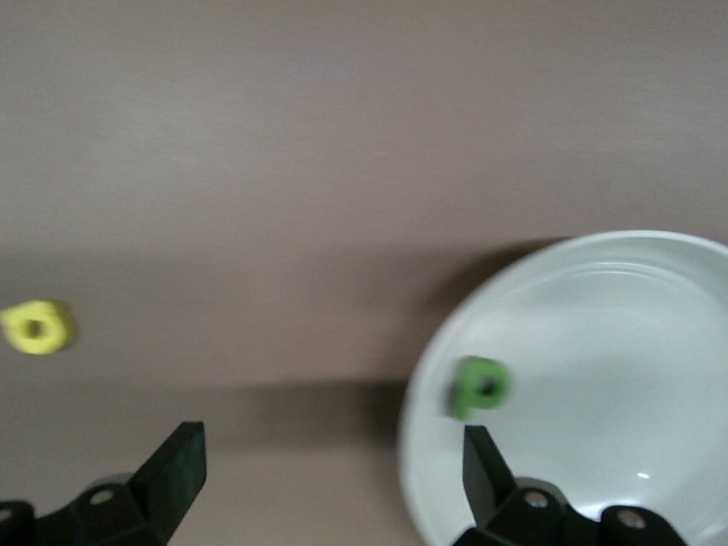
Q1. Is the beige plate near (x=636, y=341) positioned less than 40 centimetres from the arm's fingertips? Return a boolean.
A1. True

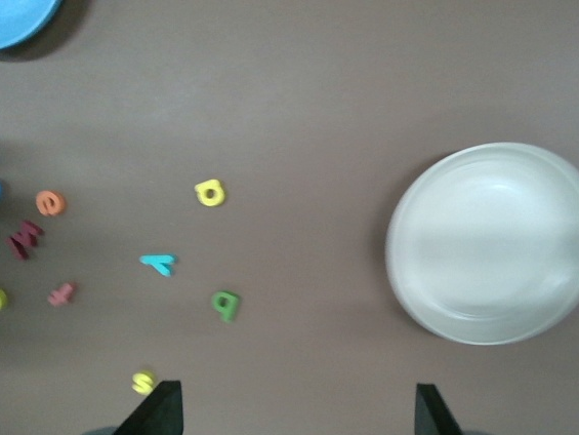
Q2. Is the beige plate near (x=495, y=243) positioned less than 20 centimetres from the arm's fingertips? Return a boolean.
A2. False

